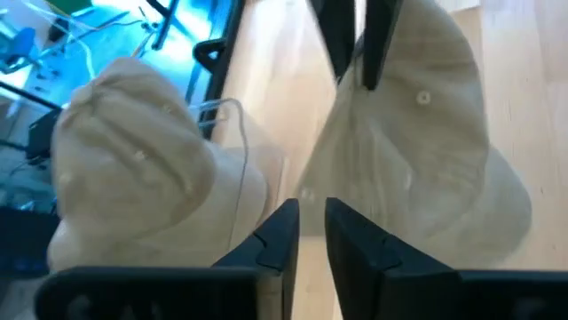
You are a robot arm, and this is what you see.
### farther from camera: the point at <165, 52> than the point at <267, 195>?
Yes

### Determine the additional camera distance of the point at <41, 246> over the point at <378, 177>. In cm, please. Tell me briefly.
Close to 198.6 centimetres.

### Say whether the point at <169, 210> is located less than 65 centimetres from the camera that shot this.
Yes

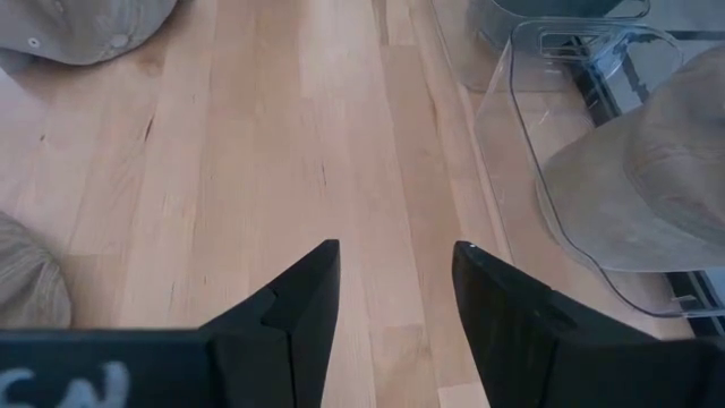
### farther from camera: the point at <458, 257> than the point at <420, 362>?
No

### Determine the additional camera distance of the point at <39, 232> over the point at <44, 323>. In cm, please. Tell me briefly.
Close to 4.6 centimetres.

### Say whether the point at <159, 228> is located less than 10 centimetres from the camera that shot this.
No

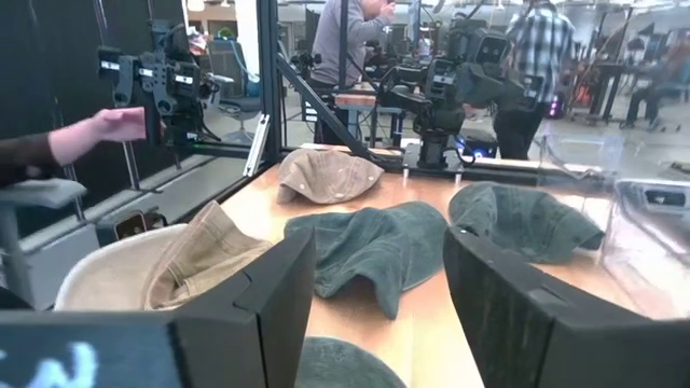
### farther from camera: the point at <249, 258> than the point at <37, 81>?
No

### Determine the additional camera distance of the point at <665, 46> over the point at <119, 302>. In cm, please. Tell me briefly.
Close to 307.2 centimetres.

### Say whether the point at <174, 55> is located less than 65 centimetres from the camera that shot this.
No

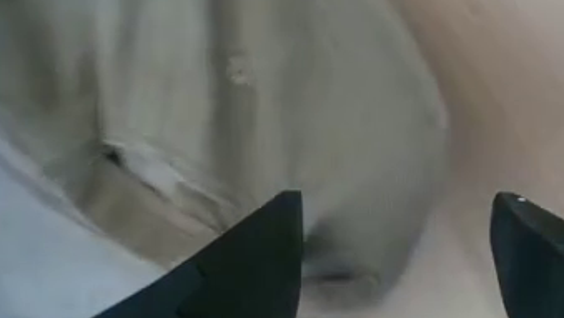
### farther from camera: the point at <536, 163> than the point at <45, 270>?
No

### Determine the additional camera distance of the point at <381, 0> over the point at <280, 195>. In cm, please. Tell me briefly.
Close to 4.0 centimetres.

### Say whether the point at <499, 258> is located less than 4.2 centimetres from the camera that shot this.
No

